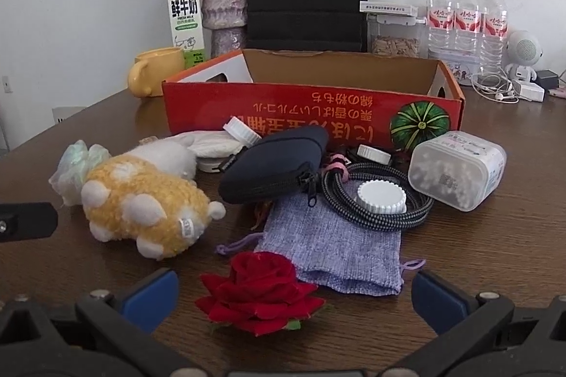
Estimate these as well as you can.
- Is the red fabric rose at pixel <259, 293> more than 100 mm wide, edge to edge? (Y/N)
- N
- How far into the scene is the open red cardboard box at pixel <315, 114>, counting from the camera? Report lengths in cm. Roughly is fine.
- approximately 36 cm
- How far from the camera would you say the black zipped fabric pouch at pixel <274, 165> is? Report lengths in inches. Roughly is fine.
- approximately 10 in
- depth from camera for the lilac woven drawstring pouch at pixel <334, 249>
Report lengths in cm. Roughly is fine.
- approximately 23 cm
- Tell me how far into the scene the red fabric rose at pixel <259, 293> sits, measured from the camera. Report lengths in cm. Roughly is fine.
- approximately 17 cm
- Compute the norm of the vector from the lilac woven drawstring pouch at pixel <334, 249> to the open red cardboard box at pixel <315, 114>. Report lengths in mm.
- approximately 173 mm
